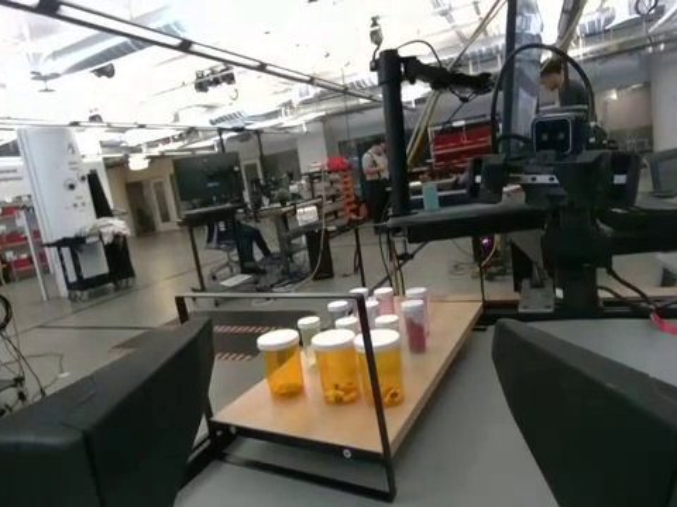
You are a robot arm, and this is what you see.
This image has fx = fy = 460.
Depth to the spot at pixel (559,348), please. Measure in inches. 3.5 inches
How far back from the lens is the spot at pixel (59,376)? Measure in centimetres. 250.0 centimetres
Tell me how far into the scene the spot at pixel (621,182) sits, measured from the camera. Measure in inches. 19.6 inches
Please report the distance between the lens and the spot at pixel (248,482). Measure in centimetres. 43.3 centimetres
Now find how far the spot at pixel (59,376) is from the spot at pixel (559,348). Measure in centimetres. 299.1 centimetres
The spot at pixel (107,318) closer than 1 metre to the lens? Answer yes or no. no
